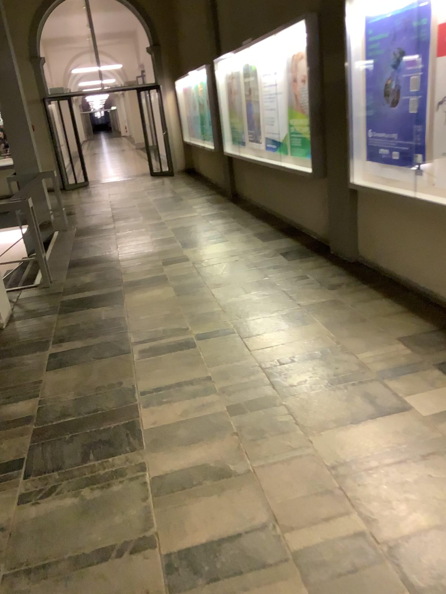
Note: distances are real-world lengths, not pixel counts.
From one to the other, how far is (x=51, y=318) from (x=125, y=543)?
8.75 feet

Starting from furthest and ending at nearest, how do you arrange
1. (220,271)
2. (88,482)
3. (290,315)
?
(220,271)
(290,315)
(88,482)

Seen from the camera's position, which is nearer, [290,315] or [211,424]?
[211,424]

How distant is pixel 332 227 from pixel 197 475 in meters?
3.22

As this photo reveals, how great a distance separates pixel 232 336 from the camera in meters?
3.49

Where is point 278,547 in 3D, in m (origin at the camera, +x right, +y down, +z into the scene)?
(0.21, 0.93, 1.78)

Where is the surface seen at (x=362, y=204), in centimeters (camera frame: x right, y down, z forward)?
(126, -78, 442)

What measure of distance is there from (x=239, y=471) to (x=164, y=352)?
133 cm

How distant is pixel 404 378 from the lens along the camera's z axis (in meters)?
2.72

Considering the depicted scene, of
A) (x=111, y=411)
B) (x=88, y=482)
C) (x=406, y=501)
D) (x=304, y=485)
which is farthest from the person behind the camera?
(x=111, y=411)

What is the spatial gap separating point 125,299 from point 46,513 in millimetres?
2496

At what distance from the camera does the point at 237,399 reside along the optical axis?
274cm

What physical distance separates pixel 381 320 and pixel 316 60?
2578mm

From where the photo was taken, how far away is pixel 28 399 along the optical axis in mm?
3000

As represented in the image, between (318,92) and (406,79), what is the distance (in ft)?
4.40

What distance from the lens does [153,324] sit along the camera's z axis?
12.6ft

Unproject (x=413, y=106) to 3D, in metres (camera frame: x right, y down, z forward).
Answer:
(1.29, -1.24, 3.31)

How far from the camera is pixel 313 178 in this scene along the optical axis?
4949 mm

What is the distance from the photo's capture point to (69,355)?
350 cm

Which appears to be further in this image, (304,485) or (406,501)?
(304,485)

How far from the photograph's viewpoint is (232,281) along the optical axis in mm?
4574

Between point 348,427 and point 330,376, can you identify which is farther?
point 330,376

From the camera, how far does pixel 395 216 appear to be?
153 inches
